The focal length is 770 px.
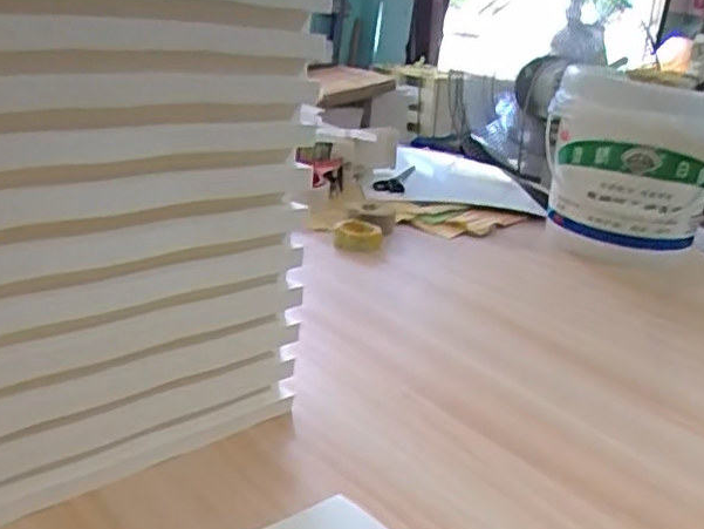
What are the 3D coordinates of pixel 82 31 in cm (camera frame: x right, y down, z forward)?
(-15.0, -13.0, 42.5)

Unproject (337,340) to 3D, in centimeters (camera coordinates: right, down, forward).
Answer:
(-1.4, 7.8, 79.1)

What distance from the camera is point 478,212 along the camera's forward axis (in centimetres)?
118.2

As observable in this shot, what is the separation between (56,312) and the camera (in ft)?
1.552

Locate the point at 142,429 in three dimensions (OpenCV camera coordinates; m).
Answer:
(-0.148, 0.117, 0.548)

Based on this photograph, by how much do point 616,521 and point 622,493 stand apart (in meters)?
0.037

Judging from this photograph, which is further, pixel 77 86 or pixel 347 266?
pixel 347 266

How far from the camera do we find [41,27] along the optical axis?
41.5cm

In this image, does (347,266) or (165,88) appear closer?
(165,88)

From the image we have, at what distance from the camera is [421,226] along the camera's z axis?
1124mm

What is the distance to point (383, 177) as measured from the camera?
4.166ft

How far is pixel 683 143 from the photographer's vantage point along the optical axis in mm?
993

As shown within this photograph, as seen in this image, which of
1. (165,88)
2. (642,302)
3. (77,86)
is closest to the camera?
(77,86)

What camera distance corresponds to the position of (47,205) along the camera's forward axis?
44.9 cm

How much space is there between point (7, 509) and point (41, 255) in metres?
0.167

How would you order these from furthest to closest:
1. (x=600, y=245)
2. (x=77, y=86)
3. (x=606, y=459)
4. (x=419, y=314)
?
1. (x=600, y=245)
2. (x=419, y=314)
3. (x=606, y=459)
4. (x=77, y=86)

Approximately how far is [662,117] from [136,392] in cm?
76.2

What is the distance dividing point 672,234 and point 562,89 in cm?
25.1

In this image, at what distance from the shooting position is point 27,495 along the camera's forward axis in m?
0.498

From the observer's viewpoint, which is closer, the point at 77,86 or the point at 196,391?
the point at 77,86

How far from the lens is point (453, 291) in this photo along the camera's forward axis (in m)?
0.945

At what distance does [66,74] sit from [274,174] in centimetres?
17.7

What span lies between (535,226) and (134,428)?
0.791m
